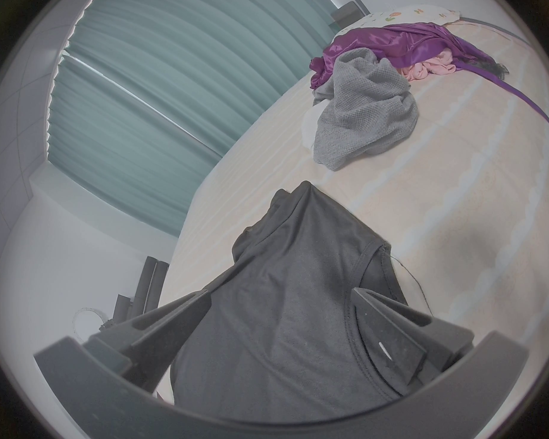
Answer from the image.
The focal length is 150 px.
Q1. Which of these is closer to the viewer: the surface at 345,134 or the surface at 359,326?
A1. The surface at 359,326.

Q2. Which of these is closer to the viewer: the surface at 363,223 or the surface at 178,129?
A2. The surface at 363,223.

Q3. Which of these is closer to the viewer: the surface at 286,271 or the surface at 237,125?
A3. The surface at 286,271.

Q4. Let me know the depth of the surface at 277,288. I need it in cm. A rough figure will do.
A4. 20 centimeters.

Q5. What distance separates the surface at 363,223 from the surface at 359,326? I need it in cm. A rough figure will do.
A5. 11 centimeters.

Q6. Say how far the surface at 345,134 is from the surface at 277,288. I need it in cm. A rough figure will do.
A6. 23 centimeters.

